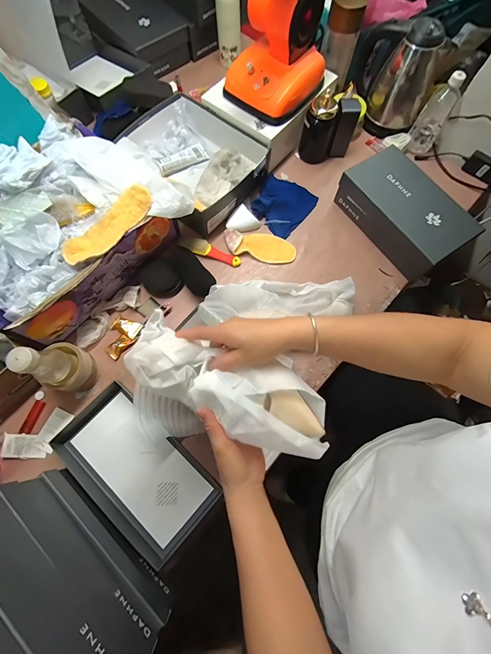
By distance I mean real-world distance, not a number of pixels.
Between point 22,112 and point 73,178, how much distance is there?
6.48 inches

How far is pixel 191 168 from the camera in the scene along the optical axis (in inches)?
32.22

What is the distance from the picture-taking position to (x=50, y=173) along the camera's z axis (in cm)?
59.2

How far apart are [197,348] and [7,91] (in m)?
0.62

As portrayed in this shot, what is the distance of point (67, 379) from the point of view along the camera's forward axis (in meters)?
0.56

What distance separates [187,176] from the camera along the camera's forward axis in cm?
81.5

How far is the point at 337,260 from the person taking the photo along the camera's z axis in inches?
29.01

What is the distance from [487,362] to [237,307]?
15.94 inches

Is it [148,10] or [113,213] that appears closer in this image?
[113,213]

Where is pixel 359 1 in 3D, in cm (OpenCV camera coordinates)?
(25.7, -73.8, 67.7)

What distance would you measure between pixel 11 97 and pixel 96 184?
215mm

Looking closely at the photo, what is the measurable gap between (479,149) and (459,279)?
413 millimetres

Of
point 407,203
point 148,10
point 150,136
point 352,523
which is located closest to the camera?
point 352,523

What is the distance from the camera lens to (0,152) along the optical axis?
1.954ft

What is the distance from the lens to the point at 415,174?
27.13 inches

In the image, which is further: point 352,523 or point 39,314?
point 39,314

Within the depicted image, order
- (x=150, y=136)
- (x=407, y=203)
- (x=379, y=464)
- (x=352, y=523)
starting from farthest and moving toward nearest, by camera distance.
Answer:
1. (x=150, y=136)
2. (x=407, y=203)
3. (x=379, y=464)
4. (x=352, y=523)

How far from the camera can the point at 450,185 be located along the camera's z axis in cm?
84.3

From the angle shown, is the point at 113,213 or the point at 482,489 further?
the point at 113,213

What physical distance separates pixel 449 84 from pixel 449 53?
7.6 cm

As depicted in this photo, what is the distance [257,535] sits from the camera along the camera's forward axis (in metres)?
0.35

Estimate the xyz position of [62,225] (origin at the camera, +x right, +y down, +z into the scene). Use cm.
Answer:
(-36.6, -20.4, 59.8)

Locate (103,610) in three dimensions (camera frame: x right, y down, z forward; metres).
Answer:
(-0.183, 0.366, 0.385)
